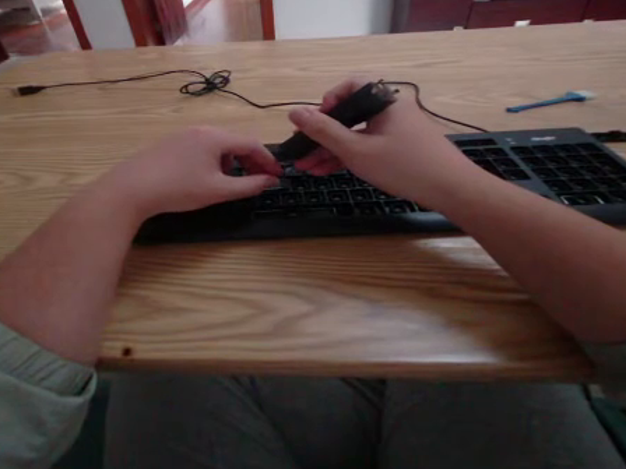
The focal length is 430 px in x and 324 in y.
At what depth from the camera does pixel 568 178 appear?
390mm

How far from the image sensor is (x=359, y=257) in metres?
0.336

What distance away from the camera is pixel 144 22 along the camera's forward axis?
2.286 metres

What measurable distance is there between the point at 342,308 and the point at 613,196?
249 millimetres

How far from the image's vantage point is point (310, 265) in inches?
13.00

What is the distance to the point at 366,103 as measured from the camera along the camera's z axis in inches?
10.20

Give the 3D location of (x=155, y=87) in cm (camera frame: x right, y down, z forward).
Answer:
(-23.0, -27.9, 56.5)

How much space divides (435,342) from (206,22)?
188.82 inches

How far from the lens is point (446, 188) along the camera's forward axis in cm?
26.0

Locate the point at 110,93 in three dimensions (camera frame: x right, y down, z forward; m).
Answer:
(-0.295, -0.265, 0.556)

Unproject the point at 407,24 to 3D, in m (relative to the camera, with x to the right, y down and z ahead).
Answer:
(0.509, -1.414, 2.060)

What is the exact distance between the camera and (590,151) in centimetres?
41.4

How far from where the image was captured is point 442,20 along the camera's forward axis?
6.760 feet

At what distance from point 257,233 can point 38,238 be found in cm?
16.0

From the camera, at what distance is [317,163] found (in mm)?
321
